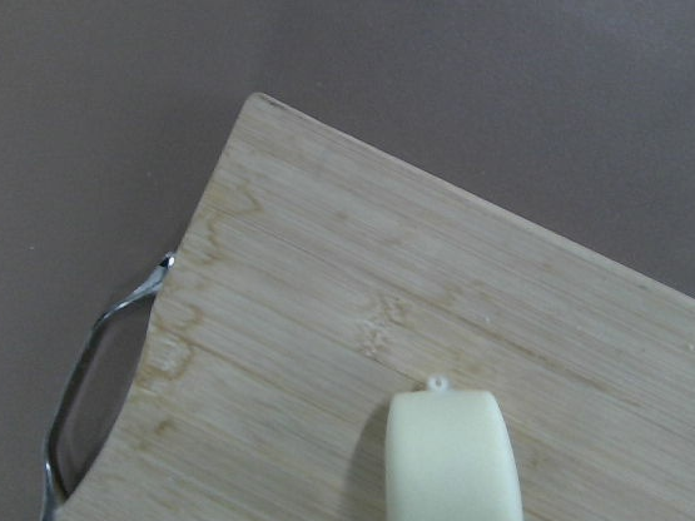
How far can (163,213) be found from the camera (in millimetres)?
213

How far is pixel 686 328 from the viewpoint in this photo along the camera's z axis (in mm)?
184

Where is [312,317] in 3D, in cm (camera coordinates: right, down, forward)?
(-1.2, 1.9, 19.3)

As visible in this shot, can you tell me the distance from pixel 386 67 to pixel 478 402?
0.385 feet

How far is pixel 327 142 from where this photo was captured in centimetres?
19.0

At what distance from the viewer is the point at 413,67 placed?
0.661 feet

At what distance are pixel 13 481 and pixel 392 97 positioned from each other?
0.663 feet

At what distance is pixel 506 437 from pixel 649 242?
0.292 feet

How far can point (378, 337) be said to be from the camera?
19.2 cm

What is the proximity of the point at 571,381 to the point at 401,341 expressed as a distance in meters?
0.06

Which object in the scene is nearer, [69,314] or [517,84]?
[517,84]

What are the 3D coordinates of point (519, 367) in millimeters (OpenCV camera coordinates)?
(56, 35, 189)

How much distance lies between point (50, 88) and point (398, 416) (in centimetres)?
17.1

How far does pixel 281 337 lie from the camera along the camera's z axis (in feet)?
0.64

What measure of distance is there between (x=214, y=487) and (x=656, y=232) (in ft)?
0.58

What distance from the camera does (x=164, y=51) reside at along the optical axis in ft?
0.69

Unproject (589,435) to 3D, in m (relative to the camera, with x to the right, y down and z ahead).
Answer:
(0.079, 0.057, 0.188)

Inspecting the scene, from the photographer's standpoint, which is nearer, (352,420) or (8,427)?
(352,420)

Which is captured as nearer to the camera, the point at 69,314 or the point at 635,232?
the point at 635,232

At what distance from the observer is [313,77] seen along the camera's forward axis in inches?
8.07

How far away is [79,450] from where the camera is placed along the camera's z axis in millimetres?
221
